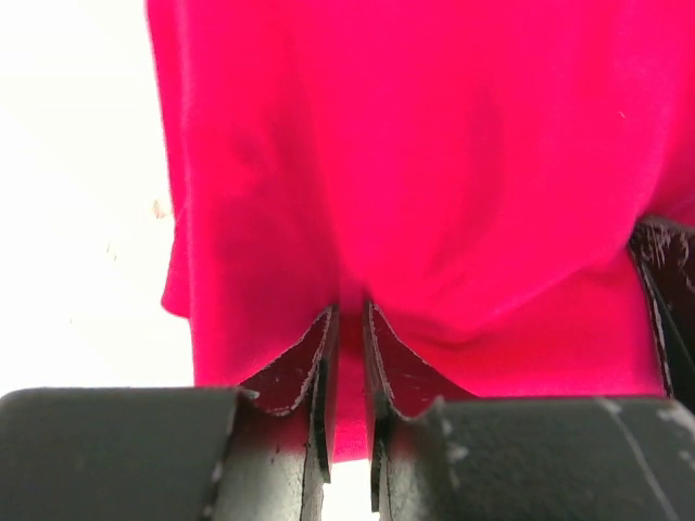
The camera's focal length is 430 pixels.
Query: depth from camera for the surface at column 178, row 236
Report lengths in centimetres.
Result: 13.1 cm
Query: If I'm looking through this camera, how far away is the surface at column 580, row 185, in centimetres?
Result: 14.4 cm
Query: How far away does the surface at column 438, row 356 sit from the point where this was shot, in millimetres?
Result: 152 mm
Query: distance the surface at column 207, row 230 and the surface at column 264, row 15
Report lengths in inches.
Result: 2.3 in
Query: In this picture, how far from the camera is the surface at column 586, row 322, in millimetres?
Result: 162 mm
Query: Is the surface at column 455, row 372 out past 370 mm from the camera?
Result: Nope
